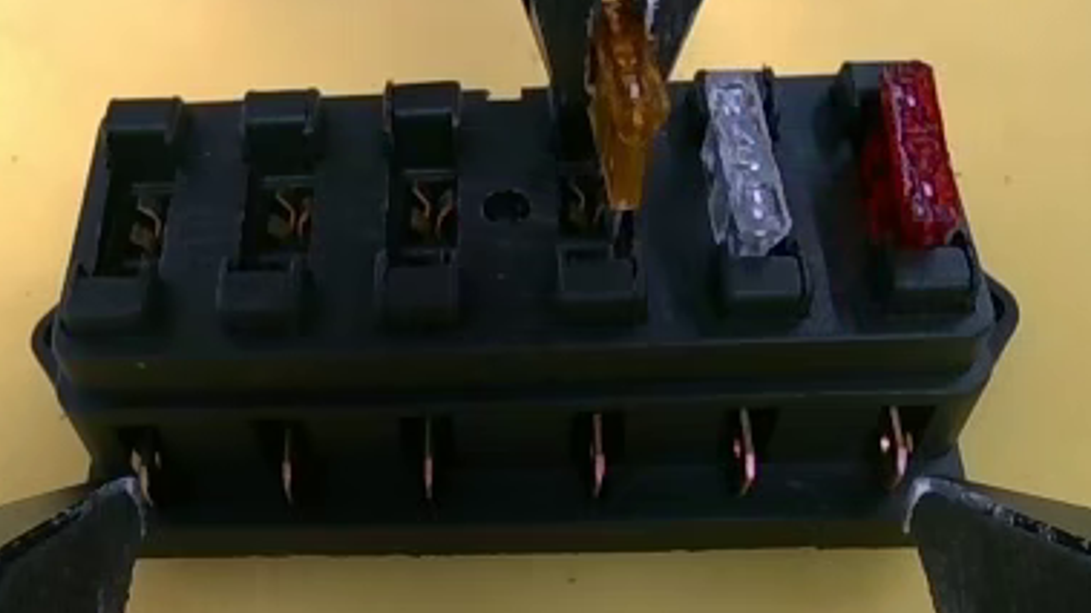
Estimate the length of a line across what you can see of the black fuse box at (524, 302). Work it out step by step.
Real size: about 4.8 cm
Opposite edges: (516, 98), (534, 549)
Size in pixels = sqrt((534 - 516)^2 + (549 - 98)^2) = 451 px
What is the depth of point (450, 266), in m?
0.108
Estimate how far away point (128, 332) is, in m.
0.111
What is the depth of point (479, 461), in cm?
11.9
